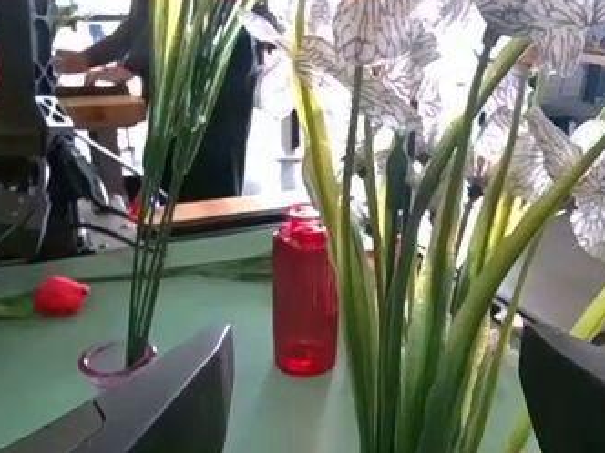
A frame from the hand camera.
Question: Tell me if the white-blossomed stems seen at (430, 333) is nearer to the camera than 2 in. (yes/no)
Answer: no

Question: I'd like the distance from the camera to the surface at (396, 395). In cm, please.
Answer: approximately 13.7 cm

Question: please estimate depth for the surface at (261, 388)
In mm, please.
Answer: approximately 461 mm

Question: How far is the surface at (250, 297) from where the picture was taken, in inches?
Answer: approximately 23.7 in

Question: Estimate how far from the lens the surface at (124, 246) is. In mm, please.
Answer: approximately 675 mm

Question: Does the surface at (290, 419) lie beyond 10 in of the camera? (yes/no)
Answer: yes

